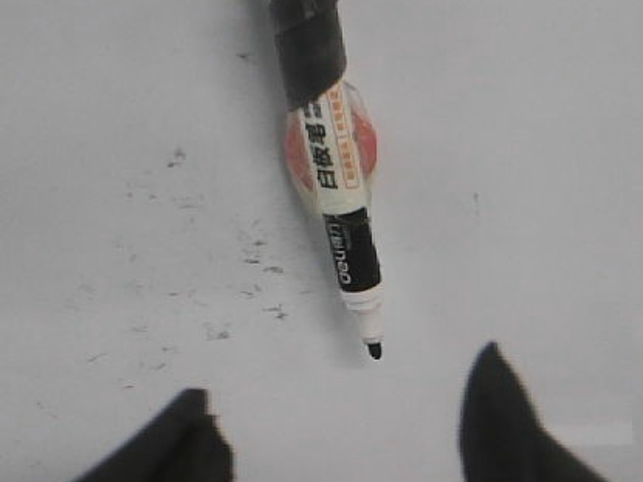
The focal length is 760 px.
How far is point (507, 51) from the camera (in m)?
0.241
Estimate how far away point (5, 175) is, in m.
0.254
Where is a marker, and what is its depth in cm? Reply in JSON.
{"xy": [332, 148], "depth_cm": 22.5}
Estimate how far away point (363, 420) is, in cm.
29.7
